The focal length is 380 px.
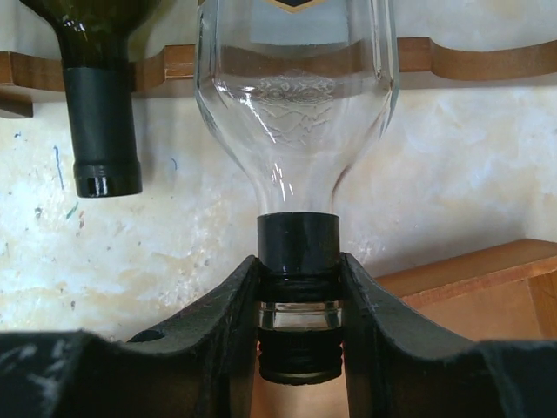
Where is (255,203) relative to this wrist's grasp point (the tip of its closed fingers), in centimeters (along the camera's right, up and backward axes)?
(-2.2, 2.5, -6.8)

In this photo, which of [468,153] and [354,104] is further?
[468,153]

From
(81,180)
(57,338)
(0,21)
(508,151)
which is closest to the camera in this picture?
(57,338)

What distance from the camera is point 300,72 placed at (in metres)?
0.125

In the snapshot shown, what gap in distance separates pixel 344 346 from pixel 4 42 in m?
0.246

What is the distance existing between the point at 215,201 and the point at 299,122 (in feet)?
0.339

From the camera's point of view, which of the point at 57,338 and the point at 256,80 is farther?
the point at 256,80

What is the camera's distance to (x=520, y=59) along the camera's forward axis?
17.8cm

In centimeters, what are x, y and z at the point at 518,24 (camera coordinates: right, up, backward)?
(13.6, 10.5, -20.1)

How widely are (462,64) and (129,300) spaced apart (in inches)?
8.71

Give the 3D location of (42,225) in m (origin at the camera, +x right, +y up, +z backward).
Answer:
(-0.134, -0.009, -0.226)

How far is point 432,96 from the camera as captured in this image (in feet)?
0.679

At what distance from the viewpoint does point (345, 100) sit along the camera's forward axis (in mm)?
127

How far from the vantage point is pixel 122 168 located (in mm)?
184

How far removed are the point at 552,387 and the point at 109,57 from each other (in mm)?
198

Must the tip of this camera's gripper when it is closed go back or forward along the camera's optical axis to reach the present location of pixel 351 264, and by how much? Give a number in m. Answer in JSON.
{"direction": "back", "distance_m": 0.020}

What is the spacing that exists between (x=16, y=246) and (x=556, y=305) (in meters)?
0.298

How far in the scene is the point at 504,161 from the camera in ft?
0.670

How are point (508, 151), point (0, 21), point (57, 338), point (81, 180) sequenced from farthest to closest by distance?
point (0, 21) → point (508, 151) → point (81, 180) → point (57, 338)

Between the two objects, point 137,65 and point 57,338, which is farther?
point 137,65

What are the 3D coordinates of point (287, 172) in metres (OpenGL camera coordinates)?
(0.003, 0.013, -0.131)

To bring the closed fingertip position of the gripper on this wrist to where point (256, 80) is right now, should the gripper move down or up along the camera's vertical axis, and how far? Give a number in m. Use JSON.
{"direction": "up", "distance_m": 0.064}

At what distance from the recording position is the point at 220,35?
12.9cm

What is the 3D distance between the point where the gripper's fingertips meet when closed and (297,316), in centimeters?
3.1

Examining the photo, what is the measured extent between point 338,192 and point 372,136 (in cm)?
8.0

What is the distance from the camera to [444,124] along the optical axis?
20.7 cm

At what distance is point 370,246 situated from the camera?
212mm
